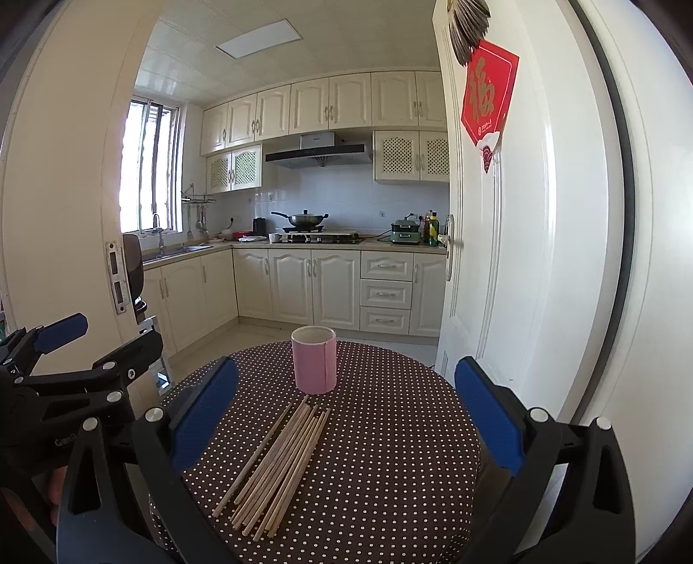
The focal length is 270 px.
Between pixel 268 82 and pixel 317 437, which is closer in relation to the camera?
pixel 317 437

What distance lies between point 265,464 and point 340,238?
192.3 cm

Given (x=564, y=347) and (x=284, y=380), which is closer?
(x=564, y=347)

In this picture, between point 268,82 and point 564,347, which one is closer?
point 564,347

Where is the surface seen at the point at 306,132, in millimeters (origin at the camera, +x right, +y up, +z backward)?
(-332, 1248, -1972)

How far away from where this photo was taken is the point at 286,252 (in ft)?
6.903

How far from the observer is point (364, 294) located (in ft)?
6.624

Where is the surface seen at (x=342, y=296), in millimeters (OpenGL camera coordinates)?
(-33, -108, -2067)

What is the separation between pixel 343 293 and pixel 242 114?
1.941 m

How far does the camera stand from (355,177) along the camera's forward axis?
232.4 cm

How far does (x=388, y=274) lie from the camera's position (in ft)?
6.358

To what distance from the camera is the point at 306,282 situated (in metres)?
2.113

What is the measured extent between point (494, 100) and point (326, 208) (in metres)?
2.116

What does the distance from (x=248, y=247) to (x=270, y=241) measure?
206 mm

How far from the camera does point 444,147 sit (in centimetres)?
184.1

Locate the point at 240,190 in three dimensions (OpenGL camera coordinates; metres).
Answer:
(-1.062, 0.918, -2.434)

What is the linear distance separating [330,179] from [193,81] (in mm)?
1629

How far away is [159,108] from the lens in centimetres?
166.6

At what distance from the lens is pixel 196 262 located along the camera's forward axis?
71.07 inches

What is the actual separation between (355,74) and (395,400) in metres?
2.349

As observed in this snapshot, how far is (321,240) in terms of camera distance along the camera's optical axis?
2146 millimetres

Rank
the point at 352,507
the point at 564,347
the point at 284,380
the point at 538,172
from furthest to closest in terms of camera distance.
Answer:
1. the point at 284,380
2. the point at 538,172
3. the point at 564,347
4. the point at 352,507

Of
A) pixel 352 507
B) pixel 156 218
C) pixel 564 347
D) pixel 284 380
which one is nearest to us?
pixel 352 507
